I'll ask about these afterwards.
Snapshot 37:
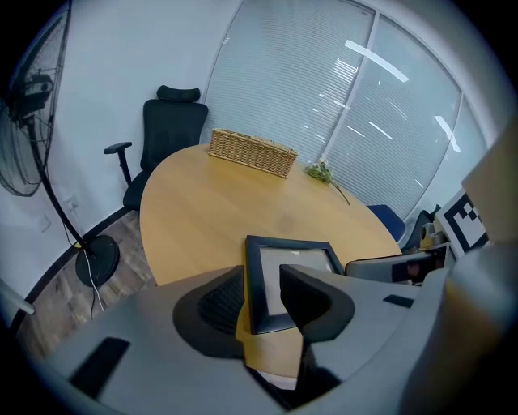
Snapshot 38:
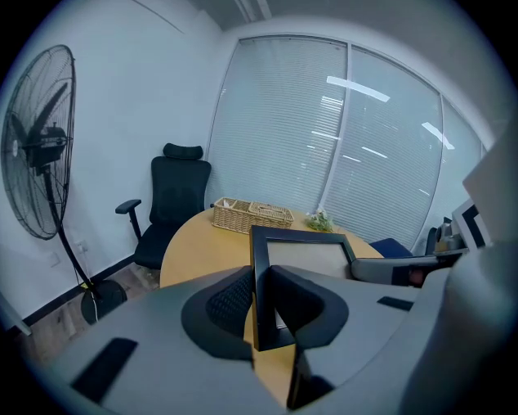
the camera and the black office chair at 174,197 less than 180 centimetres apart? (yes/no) Yes
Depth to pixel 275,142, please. Maybe 86.0 centimetres.
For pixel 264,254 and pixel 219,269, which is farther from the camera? Pixel 219,269 sits farther back.
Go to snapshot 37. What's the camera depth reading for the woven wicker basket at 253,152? Around 38.5 centimetres.
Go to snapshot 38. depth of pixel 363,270 It's roughly 10.7 centimetres from the lens.
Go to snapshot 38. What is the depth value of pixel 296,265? About 12.5 centimetres.
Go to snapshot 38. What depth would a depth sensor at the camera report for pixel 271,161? Depth: 90.6 centimetres.
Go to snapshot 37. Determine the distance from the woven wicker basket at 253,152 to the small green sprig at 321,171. Around 40.0 centimetres.
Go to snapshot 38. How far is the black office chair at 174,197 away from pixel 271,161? Roughly 82.1 centimetres.
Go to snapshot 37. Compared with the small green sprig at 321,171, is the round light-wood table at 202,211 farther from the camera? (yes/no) No
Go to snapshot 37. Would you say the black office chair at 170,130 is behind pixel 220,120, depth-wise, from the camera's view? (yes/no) No
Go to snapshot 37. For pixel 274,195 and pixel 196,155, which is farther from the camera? Pixel 196,155 is further away.
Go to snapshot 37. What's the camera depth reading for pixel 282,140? About 82.3 centimetres from the camera.
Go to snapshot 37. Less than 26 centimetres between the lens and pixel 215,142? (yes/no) No
